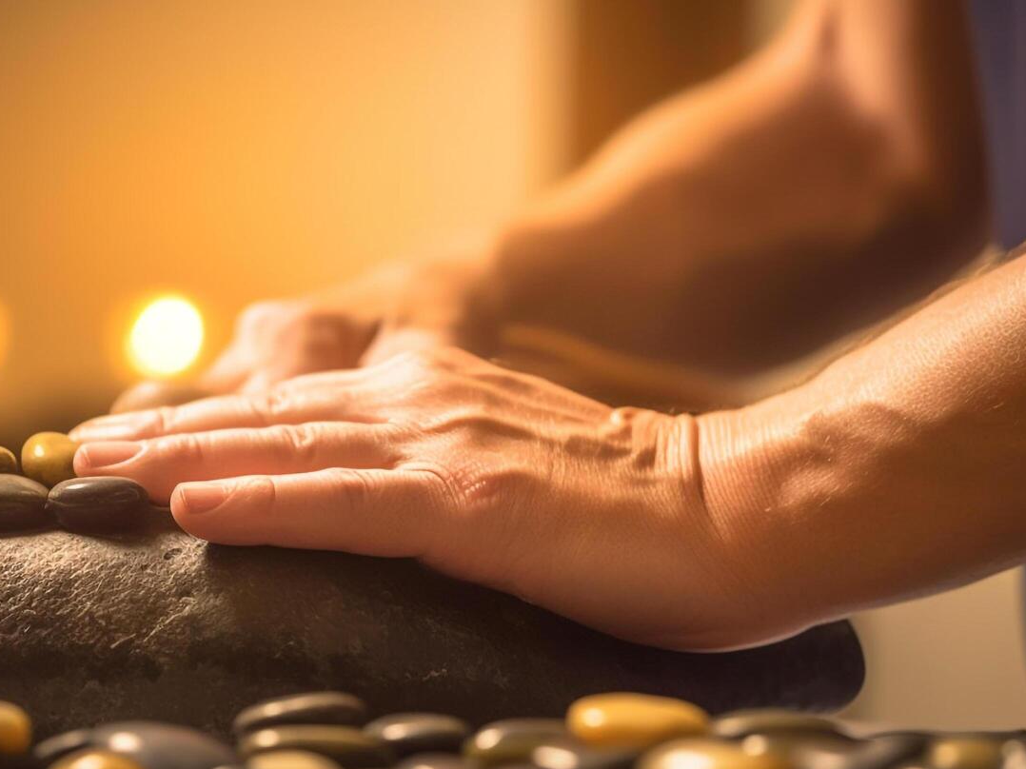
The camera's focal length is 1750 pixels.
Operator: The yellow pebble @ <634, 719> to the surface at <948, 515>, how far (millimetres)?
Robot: 162 mm.
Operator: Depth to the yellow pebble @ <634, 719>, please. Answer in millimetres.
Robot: 414 mm.
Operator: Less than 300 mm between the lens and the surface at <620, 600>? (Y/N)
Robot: N.
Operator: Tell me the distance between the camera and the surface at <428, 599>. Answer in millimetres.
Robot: 536 mm.
